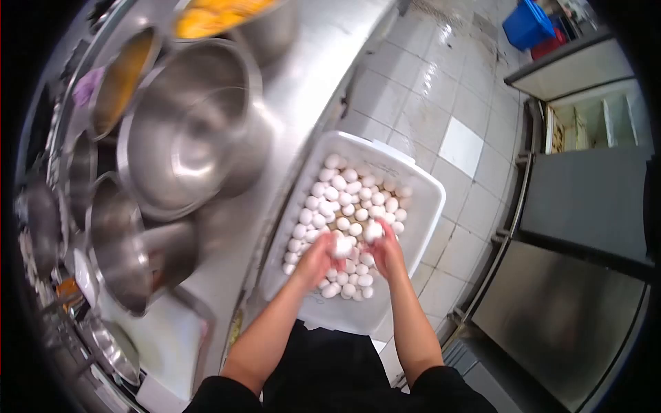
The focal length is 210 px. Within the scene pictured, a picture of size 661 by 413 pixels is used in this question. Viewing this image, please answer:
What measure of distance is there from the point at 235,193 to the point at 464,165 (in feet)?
4.36

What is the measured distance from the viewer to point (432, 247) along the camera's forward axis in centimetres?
122.0

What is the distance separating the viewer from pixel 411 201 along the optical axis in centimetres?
66.7

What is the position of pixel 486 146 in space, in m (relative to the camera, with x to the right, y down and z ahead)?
(1.041, -0.440, 1.181)

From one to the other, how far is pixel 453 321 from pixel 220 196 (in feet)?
5.58

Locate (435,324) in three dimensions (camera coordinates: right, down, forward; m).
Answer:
(0.729, 0.867, 1.296)

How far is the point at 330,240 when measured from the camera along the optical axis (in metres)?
0.45

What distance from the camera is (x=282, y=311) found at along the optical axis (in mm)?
339

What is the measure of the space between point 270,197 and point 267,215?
25 millimetres

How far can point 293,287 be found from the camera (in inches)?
14.45

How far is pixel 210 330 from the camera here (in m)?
0.28

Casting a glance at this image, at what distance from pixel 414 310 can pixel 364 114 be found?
3.348ft

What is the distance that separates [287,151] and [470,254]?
4.730ft

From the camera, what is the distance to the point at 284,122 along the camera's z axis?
265 millimetres

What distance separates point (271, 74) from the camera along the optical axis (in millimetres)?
260

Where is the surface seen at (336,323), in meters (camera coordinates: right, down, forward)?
(-0.006, 0.335, 0.552)

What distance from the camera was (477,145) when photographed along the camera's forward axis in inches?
46.33

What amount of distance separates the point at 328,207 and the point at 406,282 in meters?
0.34
